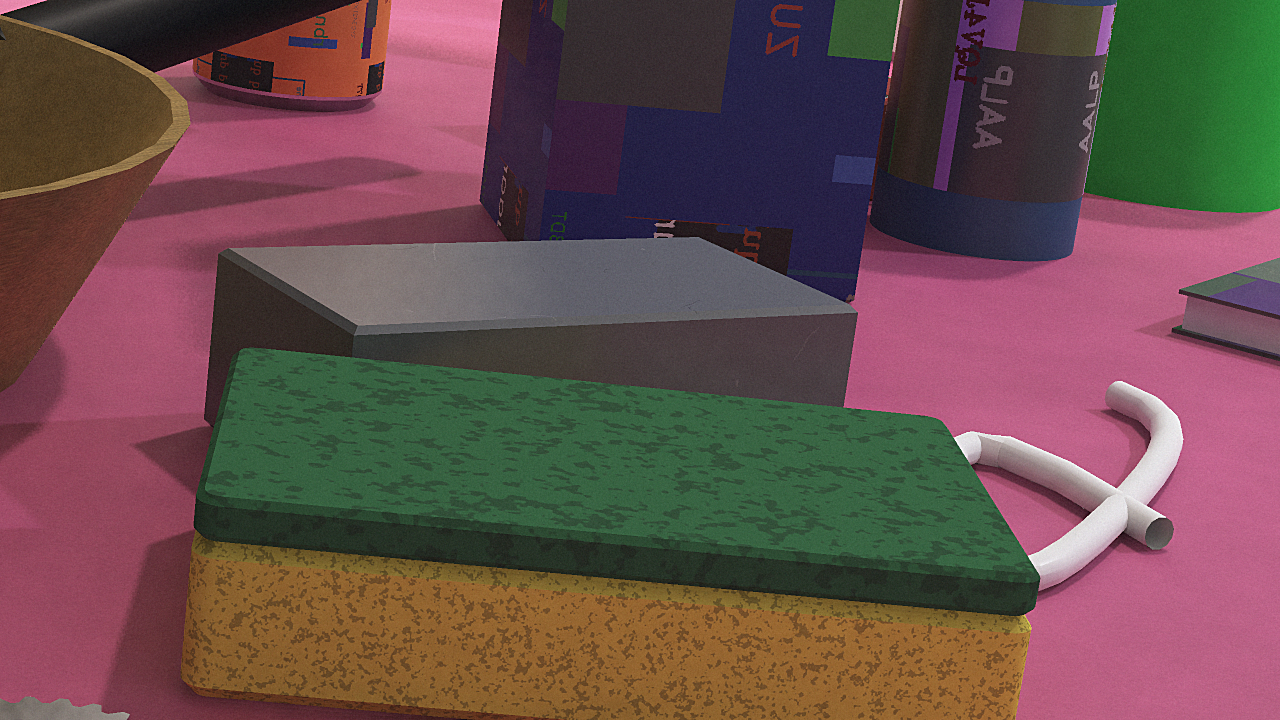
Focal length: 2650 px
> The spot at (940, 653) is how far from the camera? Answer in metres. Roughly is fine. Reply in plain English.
Looking through the camera, the spot at (940, 653) is about 0.34 metres away.
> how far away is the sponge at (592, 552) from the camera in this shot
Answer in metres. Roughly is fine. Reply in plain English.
From the viewpoint of this photo, the sponge at (592, 552) is 0.34 metres away.
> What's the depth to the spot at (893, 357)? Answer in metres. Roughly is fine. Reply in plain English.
In this image, the depth of the spot at (893, 357) is roughly 0.55 metres.
